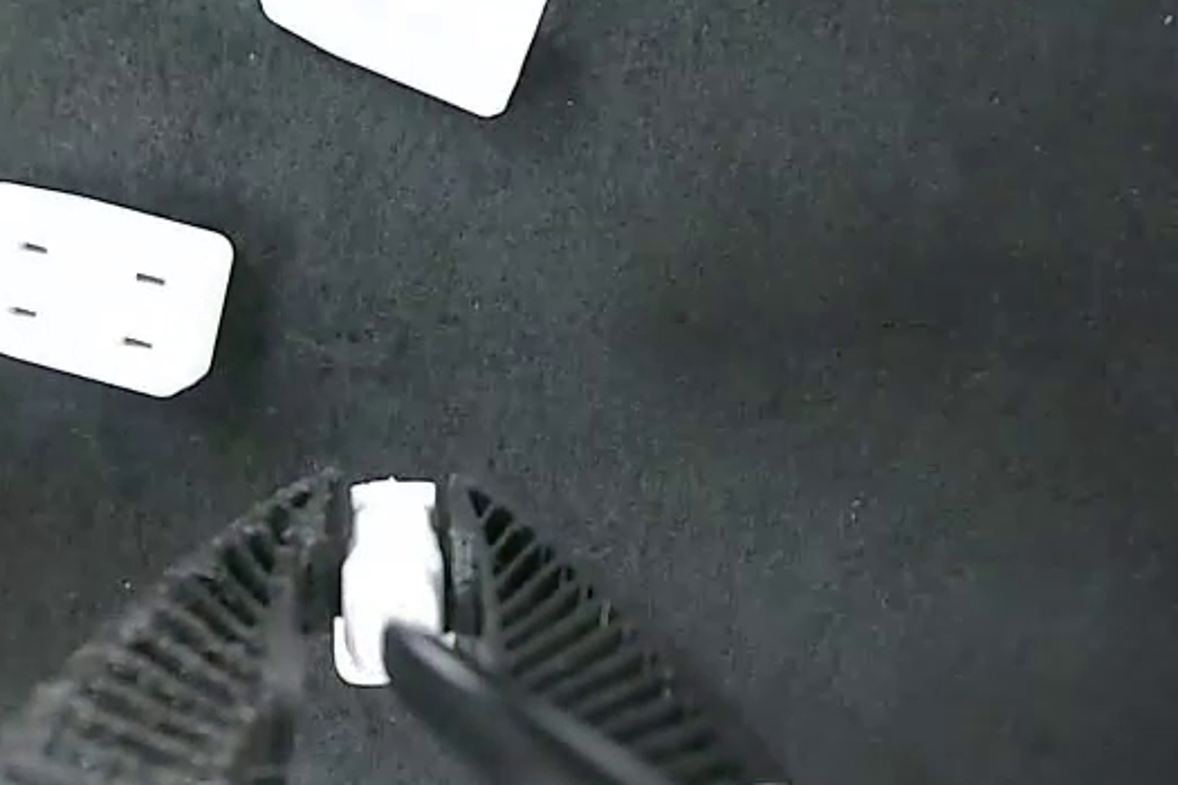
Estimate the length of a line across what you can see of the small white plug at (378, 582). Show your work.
Physical size ≈ 1.2 cm
Opposite edges: (342, 582), (445, 582)
Apparent size = 445 - 342 = 103 px
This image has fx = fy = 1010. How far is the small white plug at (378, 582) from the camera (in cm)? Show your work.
Distance = focal length × physical size / apparent size = 1010 × 1.2 / 103 = 11.8 cm
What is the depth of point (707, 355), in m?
0.20
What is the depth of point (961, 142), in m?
0.20
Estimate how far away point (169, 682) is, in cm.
9.3
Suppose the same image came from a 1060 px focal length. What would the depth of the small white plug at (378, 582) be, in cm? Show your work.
Distance = focal length × physical size / apparent size = 1060 × 1.2 / 103 = 12.3 cm
